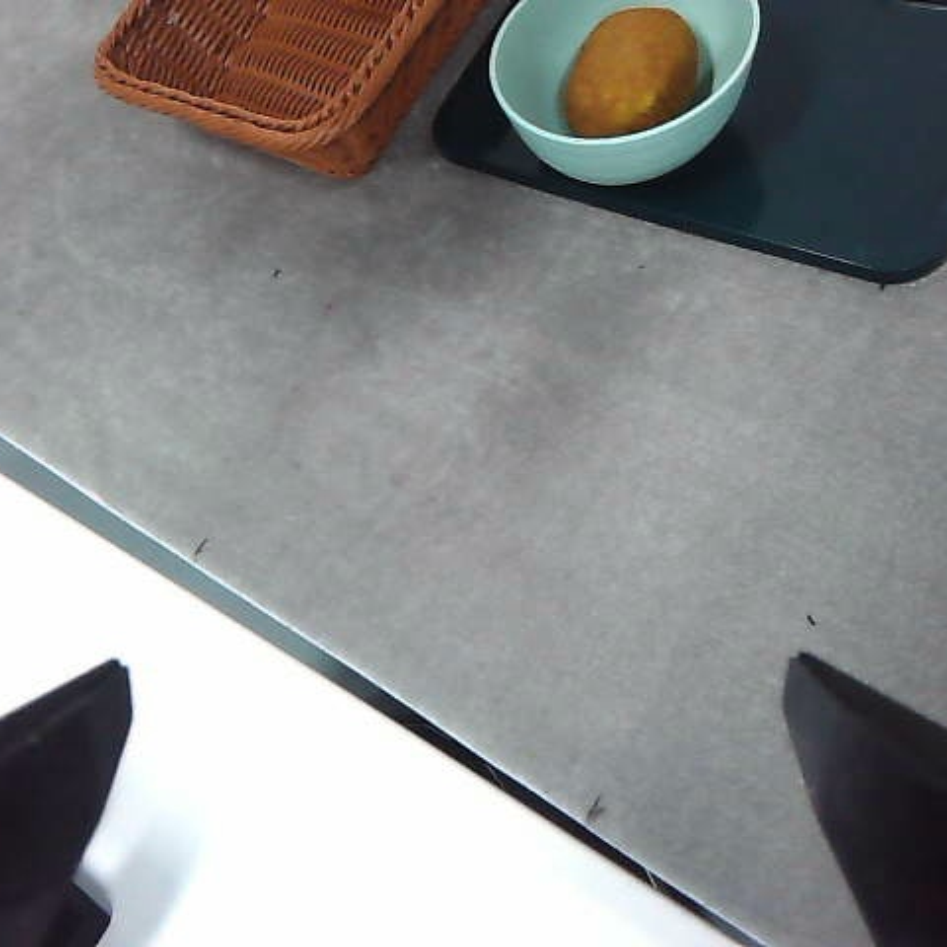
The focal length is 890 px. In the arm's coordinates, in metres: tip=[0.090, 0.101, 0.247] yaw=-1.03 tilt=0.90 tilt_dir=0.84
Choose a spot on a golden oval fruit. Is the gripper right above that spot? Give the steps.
Golden oval fruit: at (630, 73)
Going straight down, the gripper lands at: (676, 837)
Error right in the image ~ 0.019 m (as if seen from straight overhead; perspective puts the point's pixel left of the landing spot)
Error up in the image ~ 0.316 m
Image right, in the arm's axes = (cos(yaw), sin(yaw)) = (cos(-1.03), sin(-1.03)) = (0.515, -0.857)
Image up, in the arm's axes = (-sin(yaw), cos(yaw)) = (0.857, 0.515)
Move = error right * image right + error up * image up = 0.019 * (0.515, -0.857) + 0.316 * (0.857, 0.515) = (0.281, 0.146) m
New position = tip + move = (0.090, 0.101) + (0.281, 0.146) = (0.371, 0.247) m
Distance to move = sqrt(0.281**2 + 0.146**2) = 0.317 m
Lined up (within 0.02 m)? 0.317 >= 0.02, so no
